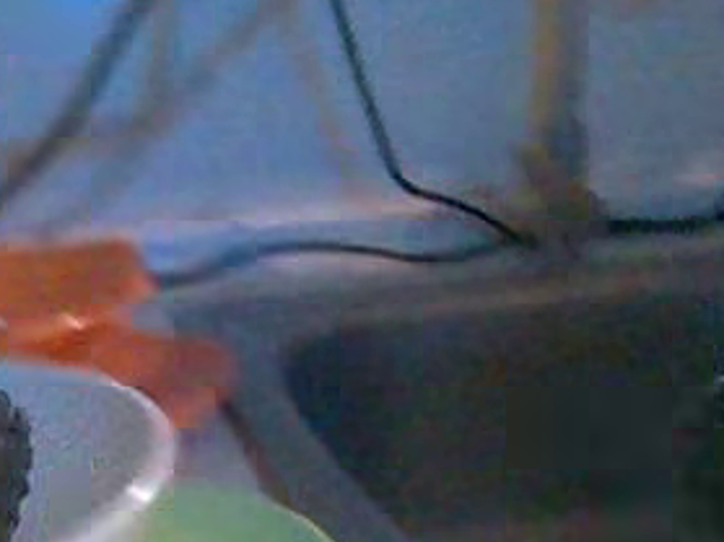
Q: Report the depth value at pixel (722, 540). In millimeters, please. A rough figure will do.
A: 93 millimetres
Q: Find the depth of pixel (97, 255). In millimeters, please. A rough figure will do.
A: 467 millimetres
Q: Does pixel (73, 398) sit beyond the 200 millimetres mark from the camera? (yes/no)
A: yes
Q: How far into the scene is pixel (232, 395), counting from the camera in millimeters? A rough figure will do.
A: 459 millimetres
